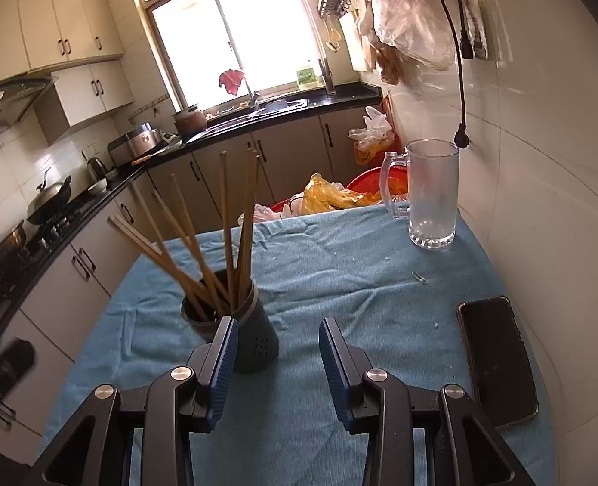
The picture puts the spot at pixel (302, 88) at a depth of 1.63 meters.
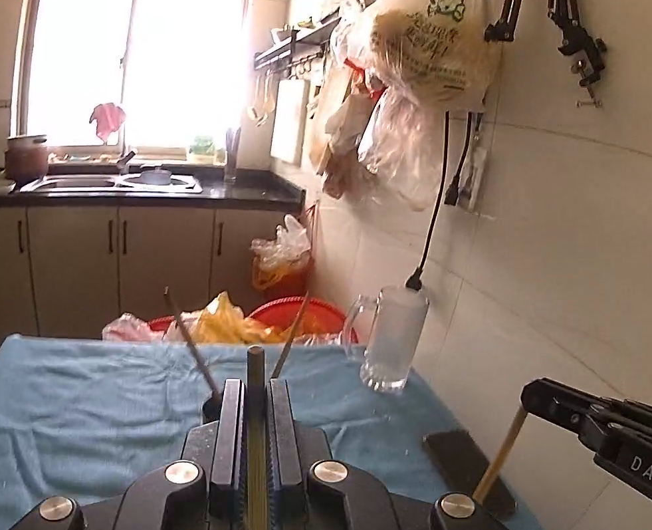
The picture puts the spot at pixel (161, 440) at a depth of 0.43 meters.
